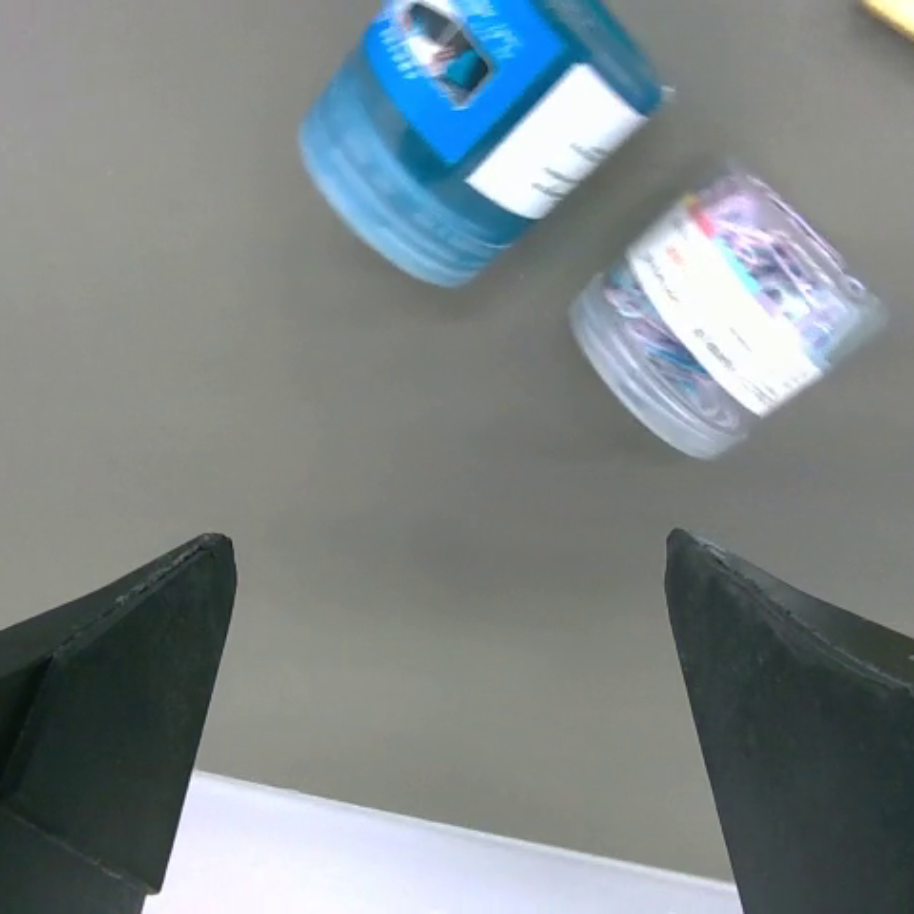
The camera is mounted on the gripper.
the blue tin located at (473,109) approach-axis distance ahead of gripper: 3 in
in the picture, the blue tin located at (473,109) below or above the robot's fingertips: above
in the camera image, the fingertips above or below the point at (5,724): above
